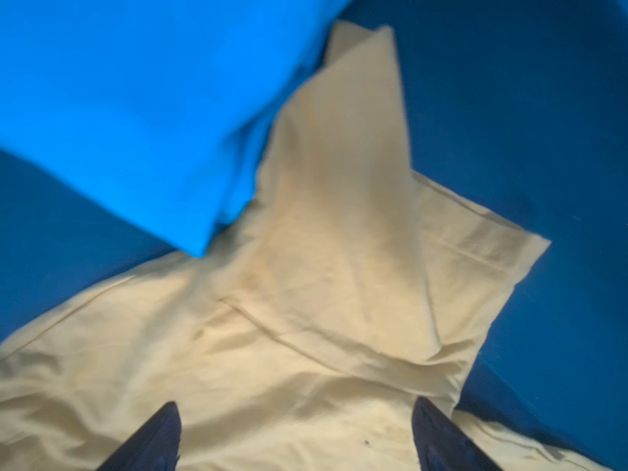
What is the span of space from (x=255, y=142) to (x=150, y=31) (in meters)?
0.05

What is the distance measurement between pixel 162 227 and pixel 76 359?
0.09 m

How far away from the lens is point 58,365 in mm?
128

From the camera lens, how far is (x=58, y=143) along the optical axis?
96 mm

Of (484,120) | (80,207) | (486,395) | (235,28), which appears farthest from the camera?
(486,395)

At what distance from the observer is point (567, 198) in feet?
0.56

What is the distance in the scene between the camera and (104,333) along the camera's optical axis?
0.13m

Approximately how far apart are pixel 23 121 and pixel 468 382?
259mm

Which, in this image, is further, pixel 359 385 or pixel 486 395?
pixel 486 395

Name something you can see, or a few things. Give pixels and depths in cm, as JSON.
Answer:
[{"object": "folded teal t-shirt", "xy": [106, 103], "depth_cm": 9.6}]

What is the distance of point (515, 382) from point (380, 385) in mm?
94

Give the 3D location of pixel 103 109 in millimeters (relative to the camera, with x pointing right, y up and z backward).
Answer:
(-80, 44, -96)

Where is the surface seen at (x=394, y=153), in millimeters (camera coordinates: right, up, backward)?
(43, 41, -147)

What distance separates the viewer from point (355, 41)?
13.6 centimetres

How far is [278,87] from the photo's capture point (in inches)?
4.18

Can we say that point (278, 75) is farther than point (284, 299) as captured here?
No

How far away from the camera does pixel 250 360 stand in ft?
0.48

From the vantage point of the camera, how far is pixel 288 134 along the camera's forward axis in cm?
13.5
